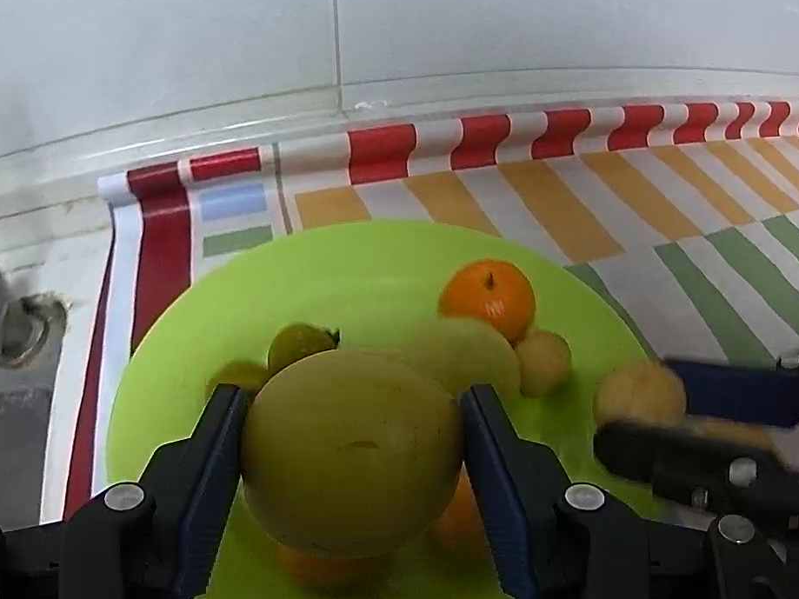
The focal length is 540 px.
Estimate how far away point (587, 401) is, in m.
0.201
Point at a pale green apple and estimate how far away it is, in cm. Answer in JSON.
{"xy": [469, 356], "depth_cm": 17.9}
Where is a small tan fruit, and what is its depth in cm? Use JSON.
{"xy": [544, 362], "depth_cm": 20.1}
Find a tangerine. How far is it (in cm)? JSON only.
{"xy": [486, 302], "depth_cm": 21.3}
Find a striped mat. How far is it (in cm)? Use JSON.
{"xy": [751, 226], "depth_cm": 30.5}
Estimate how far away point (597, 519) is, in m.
0.071
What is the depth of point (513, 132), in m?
0.345
